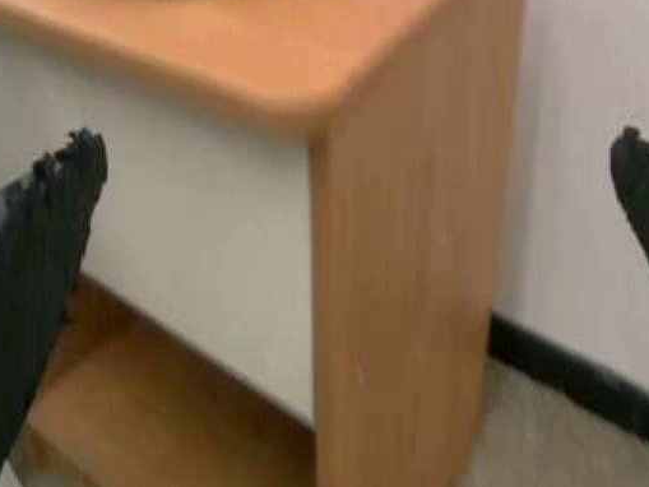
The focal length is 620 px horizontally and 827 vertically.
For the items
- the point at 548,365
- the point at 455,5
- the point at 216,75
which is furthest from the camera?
the point at 548,365

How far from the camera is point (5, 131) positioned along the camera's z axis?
1.512ft

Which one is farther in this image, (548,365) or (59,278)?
(548,365)

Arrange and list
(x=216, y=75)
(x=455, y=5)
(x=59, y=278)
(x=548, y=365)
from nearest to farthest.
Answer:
(x=59, y=278) < (x=216, y=75) < (x=455, y=5) < (x=548, y=365)

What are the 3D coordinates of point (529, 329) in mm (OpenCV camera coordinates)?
(253, 78, 785)

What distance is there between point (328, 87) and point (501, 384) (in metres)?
0.55

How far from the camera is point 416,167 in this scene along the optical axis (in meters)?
0.41

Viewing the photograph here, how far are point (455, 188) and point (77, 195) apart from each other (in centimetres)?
40.0

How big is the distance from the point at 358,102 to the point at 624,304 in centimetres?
49.9

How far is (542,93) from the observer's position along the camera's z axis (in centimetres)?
65.0

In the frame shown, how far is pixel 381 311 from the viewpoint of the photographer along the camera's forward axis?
41.3 centimetres

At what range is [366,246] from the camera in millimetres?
367

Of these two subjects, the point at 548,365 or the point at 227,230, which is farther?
the point at 548,365

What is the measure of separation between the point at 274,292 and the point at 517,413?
18.32 inches

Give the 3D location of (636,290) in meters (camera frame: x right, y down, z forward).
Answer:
(0.332, 0.036, 0.676)

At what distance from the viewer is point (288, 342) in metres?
0.38

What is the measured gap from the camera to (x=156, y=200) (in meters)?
0.39

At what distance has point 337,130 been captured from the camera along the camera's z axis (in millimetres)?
303

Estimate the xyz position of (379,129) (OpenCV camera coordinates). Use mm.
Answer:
(30, -48, 343)

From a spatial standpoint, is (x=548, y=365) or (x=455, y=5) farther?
(x=548, y=365)

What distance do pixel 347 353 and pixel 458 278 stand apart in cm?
19.3

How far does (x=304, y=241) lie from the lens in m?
0.34

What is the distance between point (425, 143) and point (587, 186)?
1.082 ft
